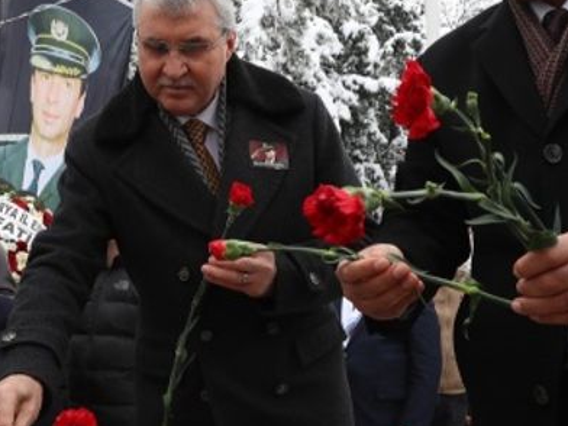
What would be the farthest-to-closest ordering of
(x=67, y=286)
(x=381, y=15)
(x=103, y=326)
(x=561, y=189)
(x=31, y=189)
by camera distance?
(x=381, y=15) → (x=31, y=189) → (x=103, y=326) → (x=67, y=286) → (x=561, y=189)

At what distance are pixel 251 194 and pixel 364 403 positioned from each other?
4.14m

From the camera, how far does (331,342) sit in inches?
122

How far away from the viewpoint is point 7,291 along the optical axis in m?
5.54

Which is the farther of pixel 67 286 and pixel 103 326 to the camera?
pixel 103 326

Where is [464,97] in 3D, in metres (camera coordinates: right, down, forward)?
(0.31, -0.20, 2.29)

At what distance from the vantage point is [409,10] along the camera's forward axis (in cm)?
2613

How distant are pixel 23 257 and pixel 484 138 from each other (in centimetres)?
618

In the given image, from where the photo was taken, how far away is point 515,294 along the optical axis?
7.10 ft

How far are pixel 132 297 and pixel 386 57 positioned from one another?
792 inches

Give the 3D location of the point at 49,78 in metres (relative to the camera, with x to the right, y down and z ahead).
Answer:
(-1.78, -1.02, 10.00)

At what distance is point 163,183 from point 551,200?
3.76ft

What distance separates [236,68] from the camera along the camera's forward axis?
10.3 feet

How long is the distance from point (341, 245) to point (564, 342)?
520mm

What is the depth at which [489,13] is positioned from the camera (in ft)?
7.90

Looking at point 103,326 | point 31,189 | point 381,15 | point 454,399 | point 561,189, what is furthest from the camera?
point 381,15

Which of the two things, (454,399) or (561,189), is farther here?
(454,399)

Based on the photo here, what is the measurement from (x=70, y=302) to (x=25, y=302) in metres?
0.12

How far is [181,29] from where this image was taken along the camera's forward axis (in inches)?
115

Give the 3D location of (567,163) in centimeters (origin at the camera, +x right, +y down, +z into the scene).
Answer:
(44, -8, 210)

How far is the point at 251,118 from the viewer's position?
307cm

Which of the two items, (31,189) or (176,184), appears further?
(31,189)

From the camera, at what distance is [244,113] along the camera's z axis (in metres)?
3.07
